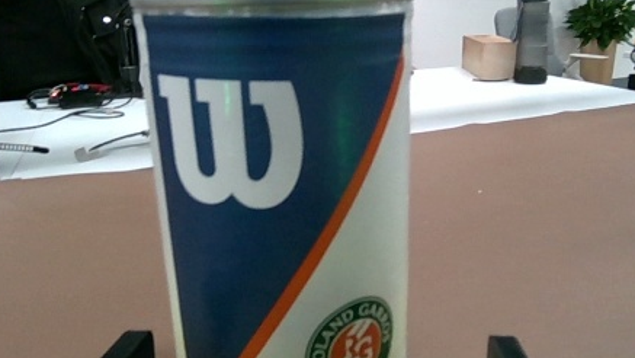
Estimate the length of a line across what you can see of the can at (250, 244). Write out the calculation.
Physical size ≈ 6.6 cm
Edges: (164, 244), (407, 244)
Apparent size = 407 − 164 = 243 px
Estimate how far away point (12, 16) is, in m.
1.44
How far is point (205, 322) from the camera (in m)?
0.14
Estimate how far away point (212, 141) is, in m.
0.13
